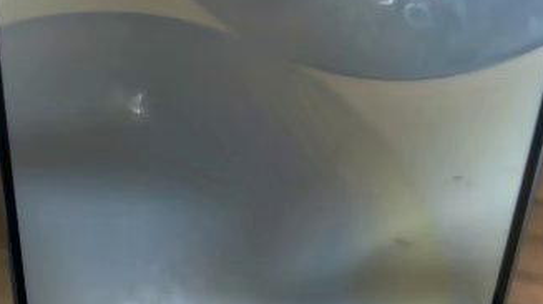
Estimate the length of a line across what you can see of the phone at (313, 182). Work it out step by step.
Actual span ≈ 7.5 cm
Edge pixels: (2, 182), (535, 182)
Span in pixels = 535 − 2 = 533 px
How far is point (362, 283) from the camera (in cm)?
8.0
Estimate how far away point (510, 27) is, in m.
0.067
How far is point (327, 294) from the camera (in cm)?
8.1
